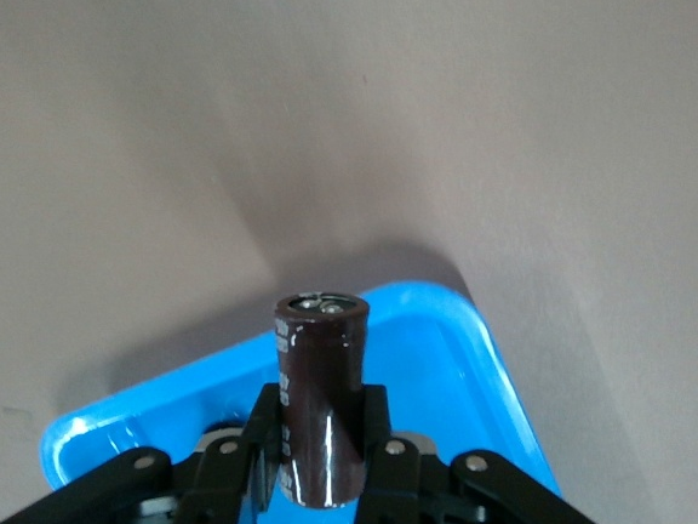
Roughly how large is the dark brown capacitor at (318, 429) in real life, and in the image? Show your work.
Real span ≈ 6.5 cm
Endpoints: (317, 508), (322, 293)
Apparent span = √((322 - 317)² + (508 - 293)²) = 215 px
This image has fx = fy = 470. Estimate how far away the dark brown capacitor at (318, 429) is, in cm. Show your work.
Depth = focal length × real span / apparent span = 470 × 6.5 / 215 = 14.2 cm
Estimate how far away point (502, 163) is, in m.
0.216
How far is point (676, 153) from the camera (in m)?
0.205
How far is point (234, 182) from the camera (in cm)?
23.6
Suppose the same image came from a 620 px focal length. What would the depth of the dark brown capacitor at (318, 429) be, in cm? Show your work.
Depth = focal length × real span / apparent span = 620 × 6.5 / 215 = 18.7 cm
